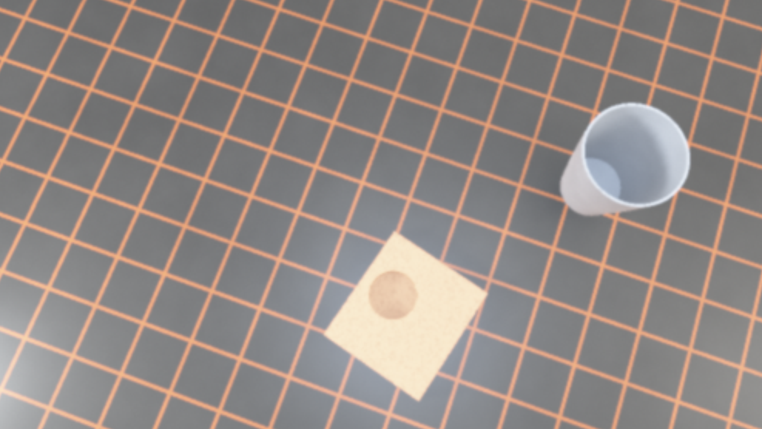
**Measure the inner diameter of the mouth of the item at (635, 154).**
0.06 metres.

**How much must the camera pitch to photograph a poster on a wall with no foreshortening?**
78°.

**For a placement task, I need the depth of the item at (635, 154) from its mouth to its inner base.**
0.07 metres.

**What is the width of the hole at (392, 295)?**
0.03 metres.

